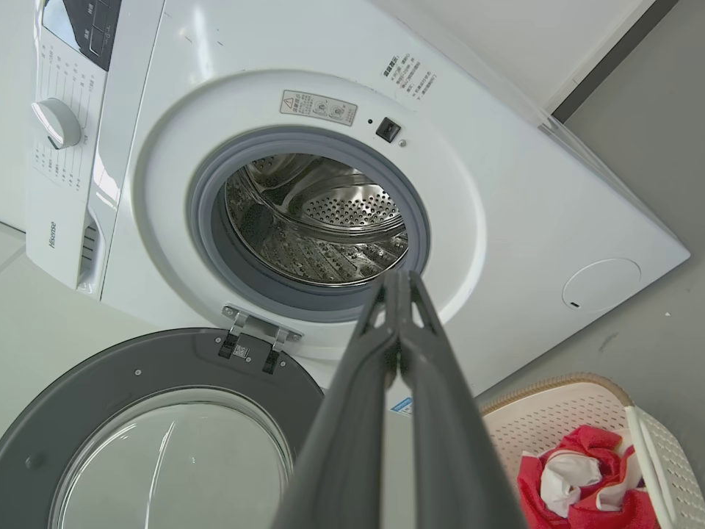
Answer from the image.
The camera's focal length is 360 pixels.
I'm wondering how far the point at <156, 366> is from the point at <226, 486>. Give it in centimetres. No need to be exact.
20
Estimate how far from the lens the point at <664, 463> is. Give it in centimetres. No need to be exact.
31
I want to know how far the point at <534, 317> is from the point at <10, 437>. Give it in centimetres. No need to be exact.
73
